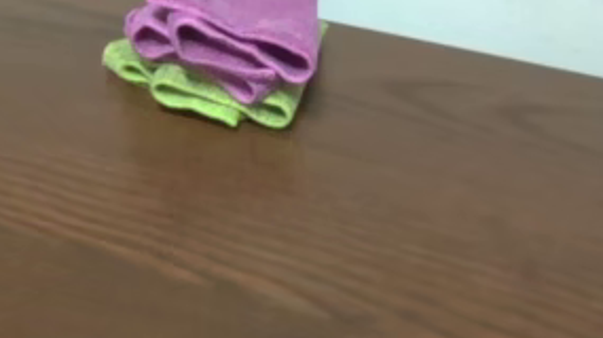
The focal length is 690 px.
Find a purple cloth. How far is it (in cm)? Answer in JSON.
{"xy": [229, 24], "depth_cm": 41.8}
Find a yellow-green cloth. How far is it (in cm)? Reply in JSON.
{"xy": [183, 89], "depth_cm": 44.2}
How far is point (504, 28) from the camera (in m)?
0.609
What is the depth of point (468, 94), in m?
0.529
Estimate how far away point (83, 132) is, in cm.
43.6
